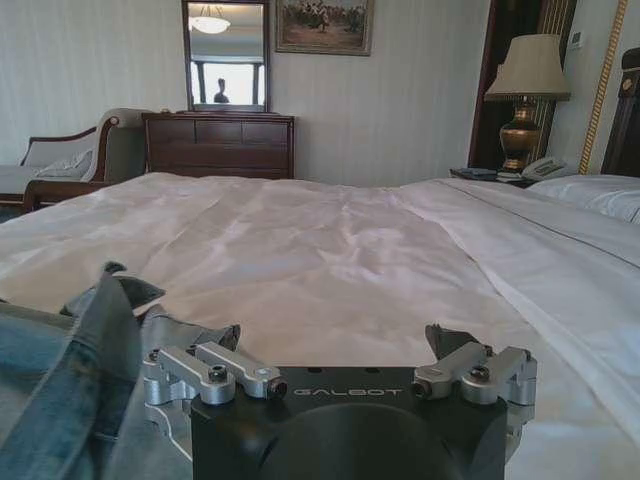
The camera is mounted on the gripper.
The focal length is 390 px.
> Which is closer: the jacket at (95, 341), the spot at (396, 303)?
It's the jacket at (95, 341).
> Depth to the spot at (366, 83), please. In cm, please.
337.6 cm, roughly.
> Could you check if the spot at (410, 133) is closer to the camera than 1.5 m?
no
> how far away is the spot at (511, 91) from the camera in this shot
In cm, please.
208.7 cm, roughly.
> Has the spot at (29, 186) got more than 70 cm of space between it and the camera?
yes
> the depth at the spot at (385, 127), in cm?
Roughly 348.8 cm from the viewpoint.
